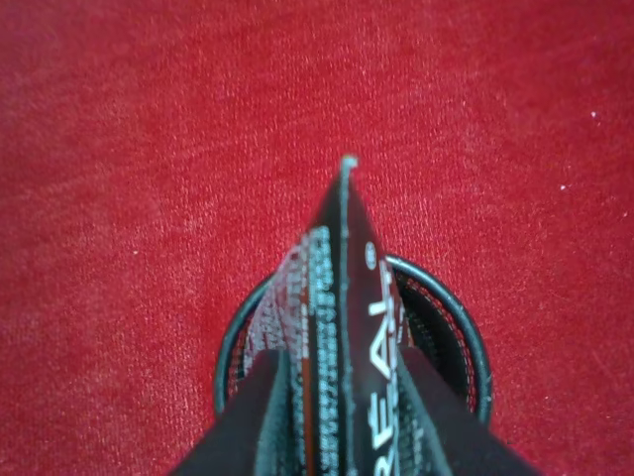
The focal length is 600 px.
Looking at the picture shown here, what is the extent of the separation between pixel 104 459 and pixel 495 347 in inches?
7.47

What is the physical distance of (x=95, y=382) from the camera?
0.290 meters

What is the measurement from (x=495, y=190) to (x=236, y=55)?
5.92 inches

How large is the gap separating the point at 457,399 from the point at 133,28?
11.40 inches

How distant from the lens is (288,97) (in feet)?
1.024

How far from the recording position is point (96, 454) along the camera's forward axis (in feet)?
0.930

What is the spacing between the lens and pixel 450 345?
214mm

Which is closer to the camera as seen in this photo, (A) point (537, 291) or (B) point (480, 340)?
(B) point (480, 340)

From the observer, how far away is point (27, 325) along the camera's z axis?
0.295 metres

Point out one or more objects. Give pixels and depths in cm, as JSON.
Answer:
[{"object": "tube", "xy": [342, 328], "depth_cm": 9.1}]

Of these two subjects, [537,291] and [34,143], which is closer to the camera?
[537,291]

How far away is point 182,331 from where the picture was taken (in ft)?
0.960

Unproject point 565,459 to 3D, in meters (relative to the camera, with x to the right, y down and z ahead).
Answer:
(0.111, 0.100, 0.275)

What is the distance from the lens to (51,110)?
0.315 meters

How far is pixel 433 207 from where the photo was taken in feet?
0.980

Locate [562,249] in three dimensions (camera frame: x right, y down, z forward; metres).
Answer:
(0.117, 0.005, 0.293)

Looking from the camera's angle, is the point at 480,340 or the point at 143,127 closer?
the point at 480,340

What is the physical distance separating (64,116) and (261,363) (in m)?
0.253
